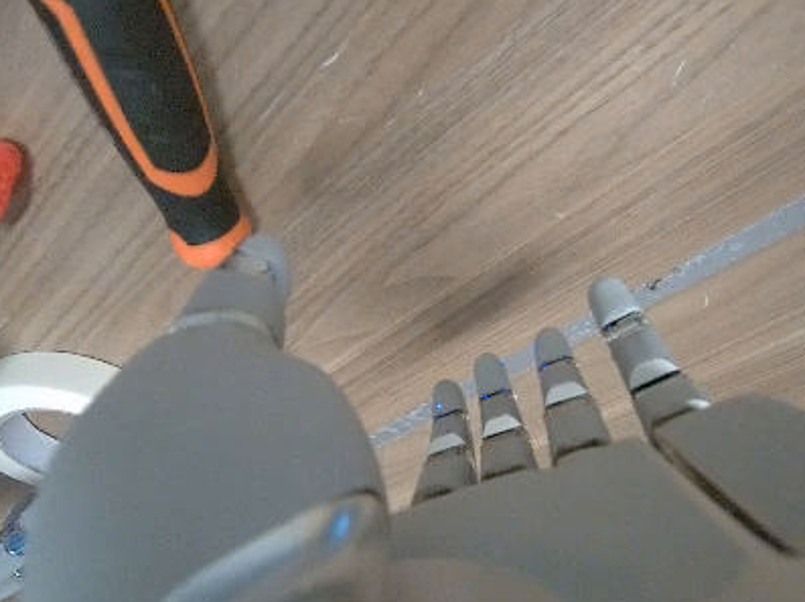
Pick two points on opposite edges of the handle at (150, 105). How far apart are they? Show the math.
Actual size ≈ 3.2 cm
Endpoints: (110, 130), (196, 79)
Apparent size = √((196 - 110)² + (130 - 79)²) = 100 px
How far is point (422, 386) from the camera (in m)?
0.301
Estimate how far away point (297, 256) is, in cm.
22.6
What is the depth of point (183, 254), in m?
0.192
